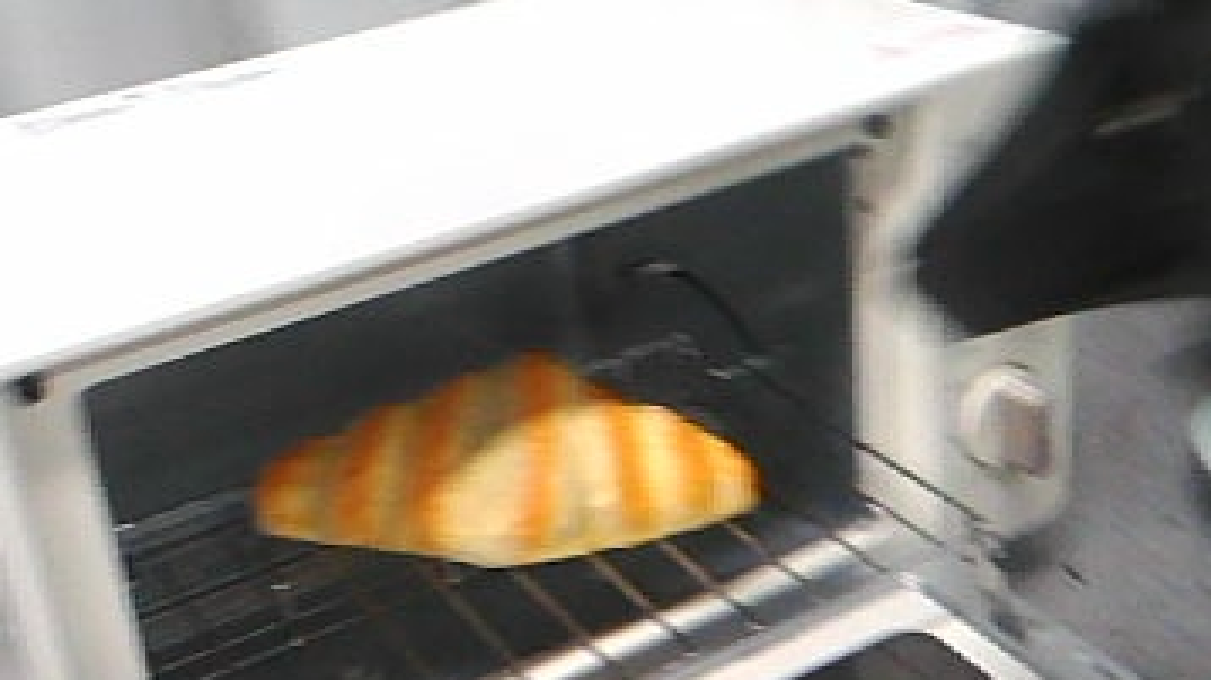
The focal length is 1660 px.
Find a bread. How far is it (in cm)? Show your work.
Position in the image: (519, 465)
Edges: (255, 510), (697, 427)
Apparent span = √((697 - 255)² + (510 - 427)²) = 450 px
Real span ≈ 14.1 cm
Distance = focal length × real span / apparent span = 1660 × 14.1 / 450 = 52.0 cm
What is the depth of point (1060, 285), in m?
0.337
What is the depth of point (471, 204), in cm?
44.1
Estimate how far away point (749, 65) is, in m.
0.524
